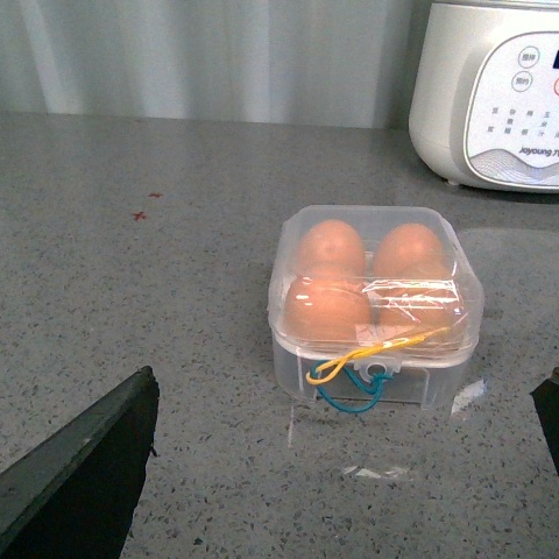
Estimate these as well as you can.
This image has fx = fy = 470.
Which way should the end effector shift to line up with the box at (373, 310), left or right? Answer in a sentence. With respect to the fingers, the box at (373, 310) is located on the right.
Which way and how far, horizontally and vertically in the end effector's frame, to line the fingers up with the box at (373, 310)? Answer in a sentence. Aligning the claw with the box at (373, 310) in the gripper's own frame takes 0.9 inches right and 1.9 inches down.
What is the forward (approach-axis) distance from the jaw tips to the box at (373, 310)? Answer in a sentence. The forward offset of the box at (373, 310) from the gripper's fingertips along the gripper's axis is 4.0 inches.
